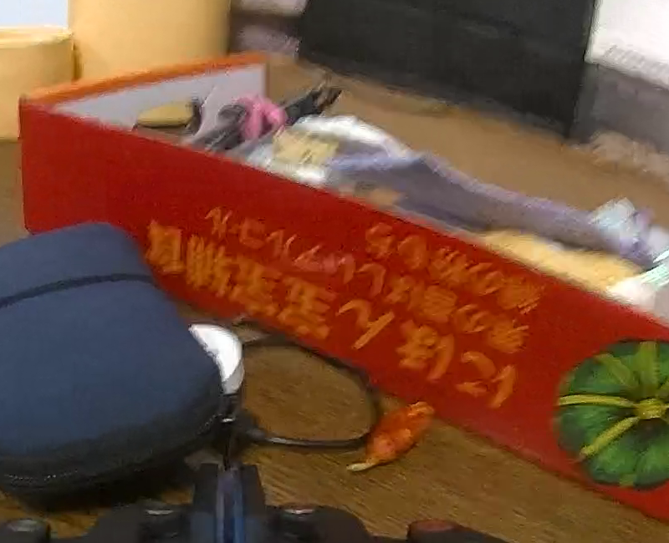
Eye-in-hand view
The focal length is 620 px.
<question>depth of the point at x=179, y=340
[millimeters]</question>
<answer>Close to 172 millimeters.</answer>
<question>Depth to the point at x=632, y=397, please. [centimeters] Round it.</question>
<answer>Roughly 19 centimeters from the viewpoint.</answer>
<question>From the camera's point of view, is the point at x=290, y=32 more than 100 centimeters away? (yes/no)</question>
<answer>no</answer>
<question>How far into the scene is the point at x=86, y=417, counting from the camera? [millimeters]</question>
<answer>Its depth is about 138 millimeters.</answer>
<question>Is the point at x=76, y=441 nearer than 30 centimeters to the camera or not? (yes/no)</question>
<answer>yes</answer>
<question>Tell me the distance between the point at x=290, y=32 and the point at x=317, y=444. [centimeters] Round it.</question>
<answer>Roughly 49 centimeters.</answer>
